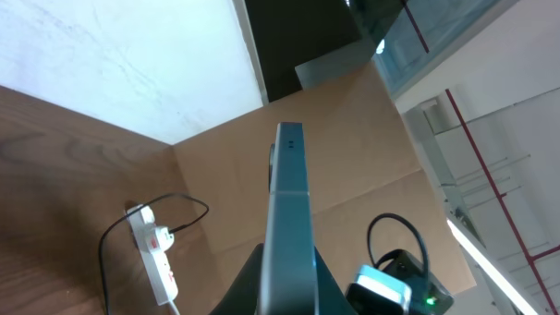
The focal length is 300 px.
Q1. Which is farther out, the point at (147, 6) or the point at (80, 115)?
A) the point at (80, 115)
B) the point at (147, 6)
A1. A) the point at (80, 115)

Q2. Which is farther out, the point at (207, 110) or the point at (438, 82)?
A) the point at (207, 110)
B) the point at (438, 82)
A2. B) the point at (438, 82)

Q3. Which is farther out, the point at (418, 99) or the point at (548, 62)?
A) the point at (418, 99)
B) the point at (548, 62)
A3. A) the point at (418, 99)

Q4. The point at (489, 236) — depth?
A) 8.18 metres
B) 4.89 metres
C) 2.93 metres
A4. C) 2.93 metres

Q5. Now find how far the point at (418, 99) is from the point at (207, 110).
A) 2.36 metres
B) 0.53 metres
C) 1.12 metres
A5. A) 2.36 metres

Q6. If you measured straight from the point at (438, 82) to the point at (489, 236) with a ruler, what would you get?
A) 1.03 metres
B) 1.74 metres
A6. B) 1.74 metres

